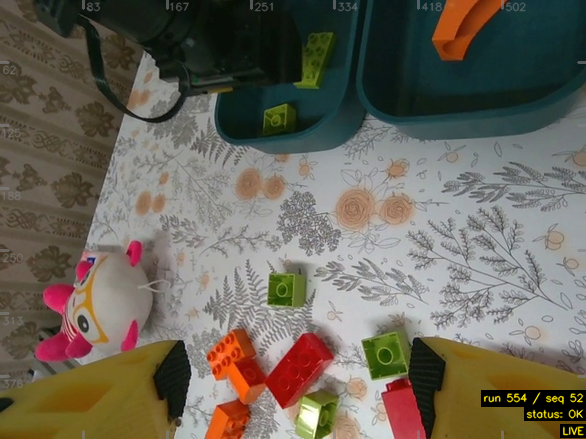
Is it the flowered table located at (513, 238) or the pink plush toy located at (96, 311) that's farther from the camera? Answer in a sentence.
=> In terms of distance to the camera, between the flowered table located at (513, 238) and the pink plush toy located at (96, 311) the larger belongs to the pink plush toy.
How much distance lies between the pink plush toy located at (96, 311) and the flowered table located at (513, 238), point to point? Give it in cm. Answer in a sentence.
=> distance from the pink plush toy located at (96, 311) to the flowered table located at (513, 238) is roughly 44.2 cm
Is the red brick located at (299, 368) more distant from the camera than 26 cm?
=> yes
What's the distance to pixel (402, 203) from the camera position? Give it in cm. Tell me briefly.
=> Pixel (402, 203) appears at a camera distance of 32.2 cm.
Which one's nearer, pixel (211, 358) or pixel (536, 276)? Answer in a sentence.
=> Looking at pixel (211, 358) and pixel (536, 276), what sits nearer the lens is pixel (536, 276).
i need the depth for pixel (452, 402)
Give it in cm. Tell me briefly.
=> Measured from the camera, pixel (452, 402) is 7.2 cm away.
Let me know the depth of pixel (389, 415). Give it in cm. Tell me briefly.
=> Pixel (389, 415) lies at roughly 26.0 cm from the camera.
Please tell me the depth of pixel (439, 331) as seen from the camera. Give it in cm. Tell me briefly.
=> Pixel (439, 331) has a depth from the camera of 28.3 cm.
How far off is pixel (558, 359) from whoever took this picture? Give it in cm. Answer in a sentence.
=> From where the picture was taken, pixel (558, 359) is about 23.8 cm away.
